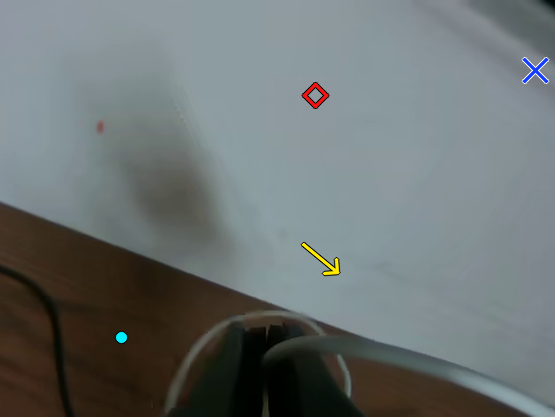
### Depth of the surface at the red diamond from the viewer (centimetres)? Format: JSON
{"estimate_cm": 26.6}

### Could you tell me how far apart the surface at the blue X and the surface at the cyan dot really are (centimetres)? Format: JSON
{"estimate_cm": 40.6}

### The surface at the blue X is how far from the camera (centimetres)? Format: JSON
{"estimate_cm": 23.8}

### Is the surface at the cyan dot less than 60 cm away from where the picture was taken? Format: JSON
{"estimate": true}

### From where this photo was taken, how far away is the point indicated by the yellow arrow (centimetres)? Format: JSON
{"estimate_cm": 41.0}

